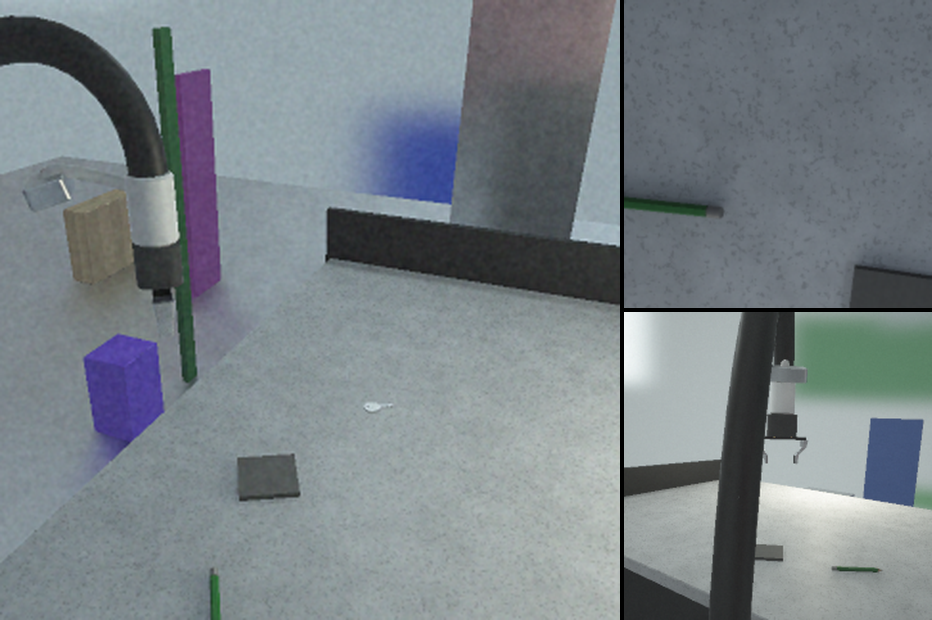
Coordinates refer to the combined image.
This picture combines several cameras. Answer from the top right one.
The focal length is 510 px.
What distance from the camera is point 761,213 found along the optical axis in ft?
1.40

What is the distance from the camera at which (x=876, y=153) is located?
39.4 centimetres

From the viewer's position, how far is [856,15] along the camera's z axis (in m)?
0.38

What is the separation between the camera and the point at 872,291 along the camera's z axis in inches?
16.04

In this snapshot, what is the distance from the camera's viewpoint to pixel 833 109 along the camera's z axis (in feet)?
1.30
